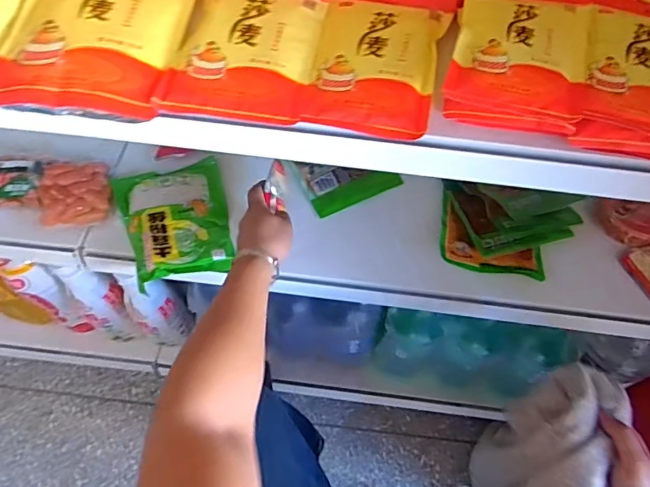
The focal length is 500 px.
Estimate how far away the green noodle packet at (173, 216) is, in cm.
67.7
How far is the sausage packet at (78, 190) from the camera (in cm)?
68.4
